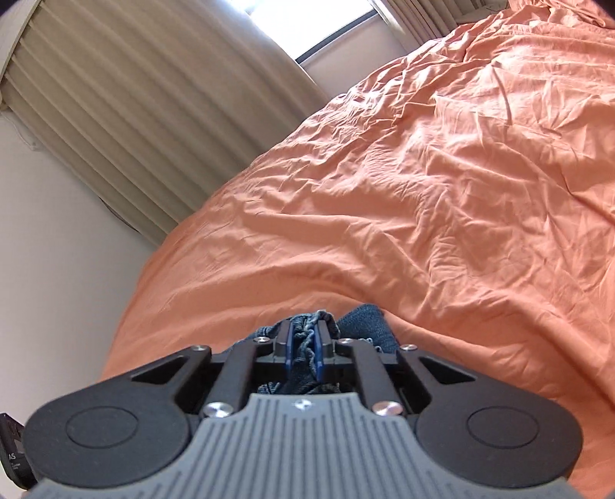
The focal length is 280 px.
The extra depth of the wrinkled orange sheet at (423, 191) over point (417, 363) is 21 cm.
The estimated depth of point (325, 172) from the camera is 49 cm.
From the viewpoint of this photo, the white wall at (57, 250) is 109 cm away.
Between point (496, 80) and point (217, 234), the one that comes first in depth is point (496, 80).
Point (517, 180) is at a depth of 21 cm.
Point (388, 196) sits 32 cm from the camera.
